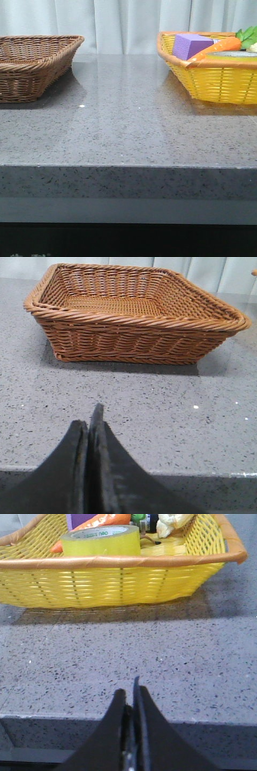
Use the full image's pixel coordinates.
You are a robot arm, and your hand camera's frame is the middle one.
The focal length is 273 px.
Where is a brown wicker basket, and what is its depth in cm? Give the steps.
Location: (136, 335)
Opposite edges: (26, 311), (248, 317)
Span in pixels = sqrt((248 - 26)^2 + (317 - 311)^2) = 222 px
Actual span: about 23.2 cm
Depth = focal length * actual span / span in pixels = 273 * 23.2 / 222 = 28.5 cm
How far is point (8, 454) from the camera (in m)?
0.19
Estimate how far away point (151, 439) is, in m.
0.21
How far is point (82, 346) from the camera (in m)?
0.30
